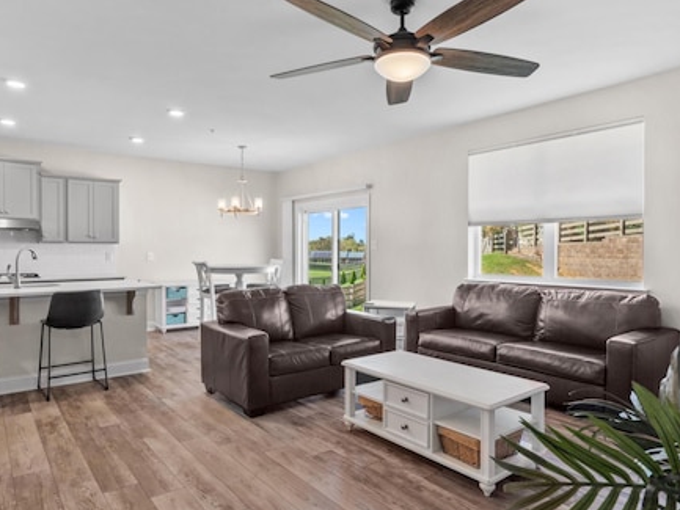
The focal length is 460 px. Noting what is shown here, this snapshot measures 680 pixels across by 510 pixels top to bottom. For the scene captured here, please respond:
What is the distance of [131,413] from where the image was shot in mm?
3578

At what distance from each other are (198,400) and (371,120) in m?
3.34

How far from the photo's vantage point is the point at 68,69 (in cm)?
370

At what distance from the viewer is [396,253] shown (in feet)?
20.1

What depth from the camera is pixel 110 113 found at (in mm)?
4860

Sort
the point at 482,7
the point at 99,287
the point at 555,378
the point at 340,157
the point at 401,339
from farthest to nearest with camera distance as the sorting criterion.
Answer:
1. the point at 340,157
2. the point at 401,339
3. the point at 99,287
4. the point at 555,378
5. the point at 482,7

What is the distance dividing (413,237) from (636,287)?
254 centimetres

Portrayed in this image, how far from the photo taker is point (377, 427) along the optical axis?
300cm

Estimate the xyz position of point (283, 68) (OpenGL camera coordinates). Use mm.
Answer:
(-443, 1467, -3668)

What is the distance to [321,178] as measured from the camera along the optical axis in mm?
7448

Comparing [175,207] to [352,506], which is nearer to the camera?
[352,506]

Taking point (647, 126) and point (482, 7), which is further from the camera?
point (647, 126)

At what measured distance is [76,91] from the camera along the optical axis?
420 centimetres

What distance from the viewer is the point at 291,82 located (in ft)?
13.0

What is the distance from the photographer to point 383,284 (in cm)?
633

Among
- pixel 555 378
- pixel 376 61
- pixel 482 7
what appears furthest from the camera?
pixel 555 378

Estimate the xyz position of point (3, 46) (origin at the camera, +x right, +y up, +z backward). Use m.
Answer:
(-2.33, 1.45, -3.26)

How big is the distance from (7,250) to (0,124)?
1.70 metres

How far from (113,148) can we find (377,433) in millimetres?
5525

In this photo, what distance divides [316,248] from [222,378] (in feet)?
14.2

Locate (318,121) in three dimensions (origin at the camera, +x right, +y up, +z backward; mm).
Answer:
(-242, 1481, -5177)

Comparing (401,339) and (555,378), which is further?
(401,339)

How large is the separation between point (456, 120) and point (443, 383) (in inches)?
132
